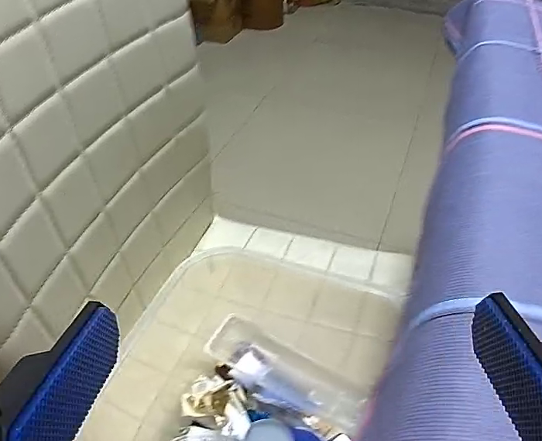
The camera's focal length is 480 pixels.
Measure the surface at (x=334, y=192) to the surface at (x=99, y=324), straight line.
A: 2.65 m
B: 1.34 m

B

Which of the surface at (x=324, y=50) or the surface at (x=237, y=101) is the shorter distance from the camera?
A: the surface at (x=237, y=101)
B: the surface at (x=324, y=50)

A

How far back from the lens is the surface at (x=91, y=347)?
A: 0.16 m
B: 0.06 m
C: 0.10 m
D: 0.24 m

C

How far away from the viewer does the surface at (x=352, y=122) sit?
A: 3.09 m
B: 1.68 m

B

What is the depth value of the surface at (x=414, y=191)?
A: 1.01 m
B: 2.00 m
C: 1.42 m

C

